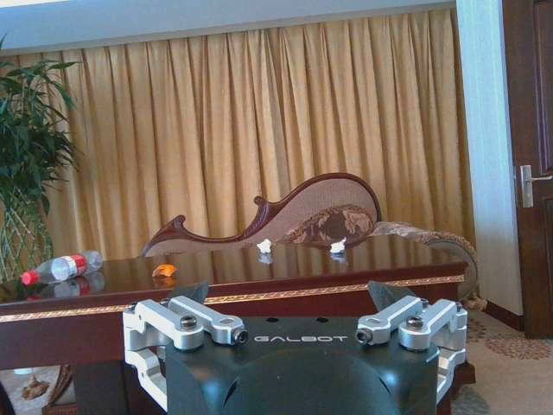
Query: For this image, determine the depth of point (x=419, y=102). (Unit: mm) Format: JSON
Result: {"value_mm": 2829}
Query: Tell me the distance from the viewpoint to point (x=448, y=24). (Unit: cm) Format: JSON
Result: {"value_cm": 281.7}
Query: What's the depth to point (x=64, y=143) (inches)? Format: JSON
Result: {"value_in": 91.8}
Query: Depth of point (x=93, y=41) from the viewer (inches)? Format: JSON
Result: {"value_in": 108.4}
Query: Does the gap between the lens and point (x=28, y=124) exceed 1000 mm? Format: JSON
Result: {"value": true}
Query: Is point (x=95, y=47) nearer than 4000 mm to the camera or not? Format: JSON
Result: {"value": true}
